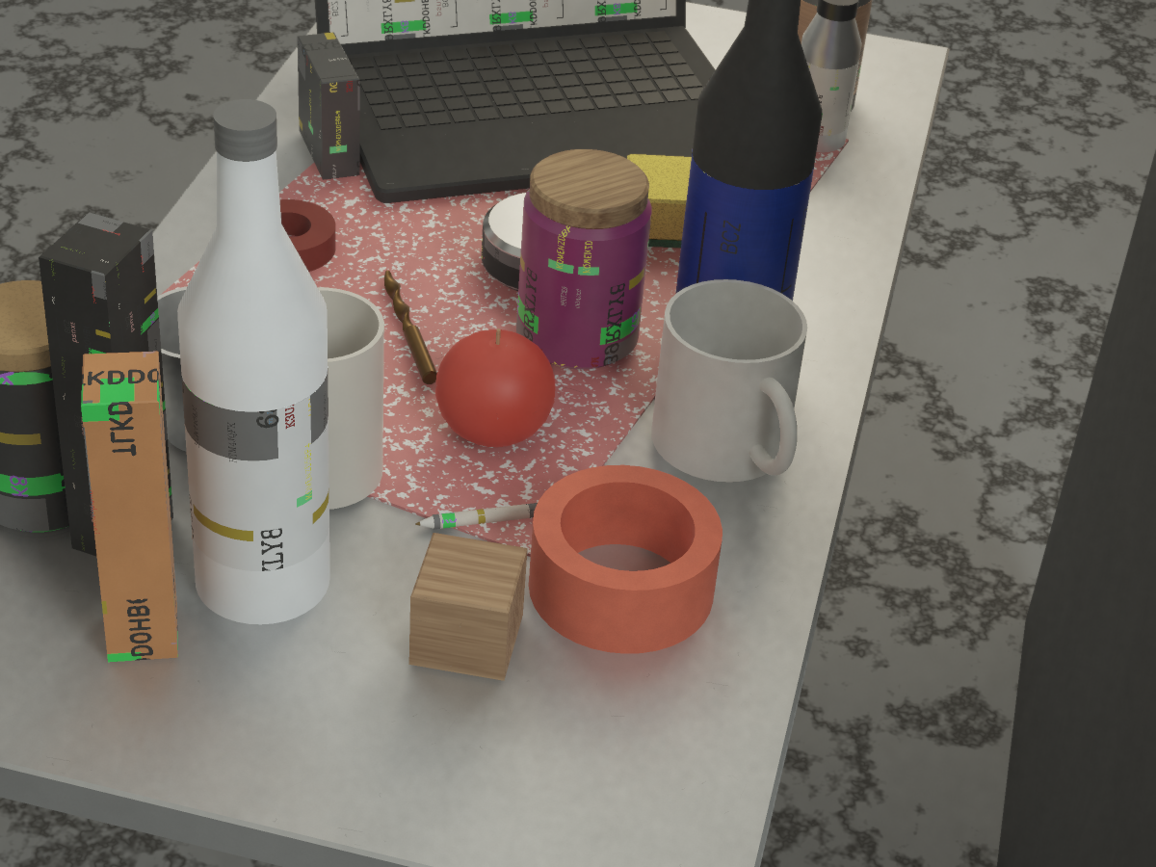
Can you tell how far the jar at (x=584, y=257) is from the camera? Maybe 1.29 m.
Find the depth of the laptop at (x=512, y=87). 1.61 m or so.
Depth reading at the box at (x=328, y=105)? 1.47 m, roughly.
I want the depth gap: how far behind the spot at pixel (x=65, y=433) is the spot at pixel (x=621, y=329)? Looks like 0.20 m.
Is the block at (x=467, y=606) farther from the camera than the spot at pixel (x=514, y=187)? No.
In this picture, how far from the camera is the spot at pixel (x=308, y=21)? I'd say 3.01 m.
